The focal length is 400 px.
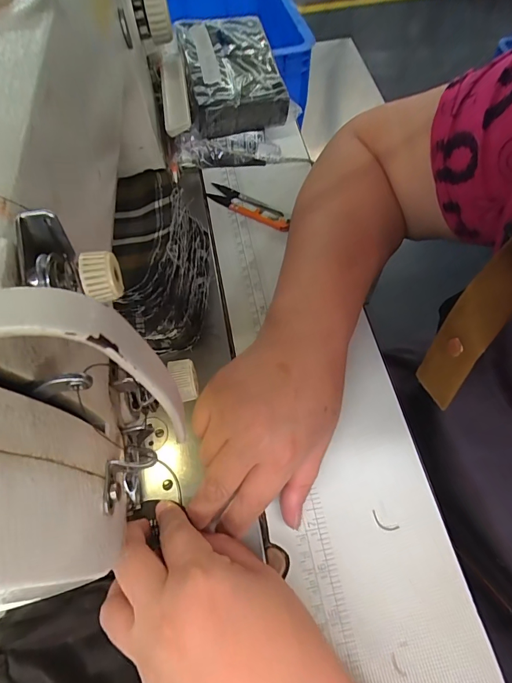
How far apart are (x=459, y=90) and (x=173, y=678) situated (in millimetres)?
388

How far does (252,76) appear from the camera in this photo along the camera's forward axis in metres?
0.41

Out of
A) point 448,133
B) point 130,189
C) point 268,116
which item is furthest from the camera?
point 268,116

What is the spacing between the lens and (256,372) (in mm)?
254

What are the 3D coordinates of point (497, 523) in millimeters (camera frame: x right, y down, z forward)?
(156, 117, 258)

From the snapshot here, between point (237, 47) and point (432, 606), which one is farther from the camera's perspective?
point (237, 47)

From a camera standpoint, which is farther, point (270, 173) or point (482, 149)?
point (270, 173)

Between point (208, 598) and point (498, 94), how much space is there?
12.99 inches

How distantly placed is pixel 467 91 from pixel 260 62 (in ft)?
0.75

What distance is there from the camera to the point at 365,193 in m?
0.32

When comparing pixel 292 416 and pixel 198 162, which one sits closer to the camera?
pixel 292 416

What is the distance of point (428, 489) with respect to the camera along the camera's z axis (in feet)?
0.94

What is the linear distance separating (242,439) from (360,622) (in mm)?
139

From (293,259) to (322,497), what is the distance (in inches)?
6.95

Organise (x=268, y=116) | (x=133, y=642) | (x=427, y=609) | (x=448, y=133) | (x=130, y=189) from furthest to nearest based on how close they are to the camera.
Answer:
(x=268, y=116) → (x=130, y=189) → (x=448, y=133) → (x=427, y=609) → (x=133, y=642)

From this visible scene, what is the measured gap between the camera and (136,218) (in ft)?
1.06

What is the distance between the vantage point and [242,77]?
40.7 cm

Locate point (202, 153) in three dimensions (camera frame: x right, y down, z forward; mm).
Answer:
(-57, -199, 424)

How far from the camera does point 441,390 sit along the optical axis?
0.851ft

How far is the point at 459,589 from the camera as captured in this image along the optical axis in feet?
0.84

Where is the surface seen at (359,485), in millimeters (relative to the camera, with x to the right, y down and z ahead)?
(74, 103, 285)

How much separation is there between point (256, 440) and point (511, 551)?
0.575 feet

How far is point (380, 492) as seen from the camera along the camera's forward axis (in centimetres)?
28.4
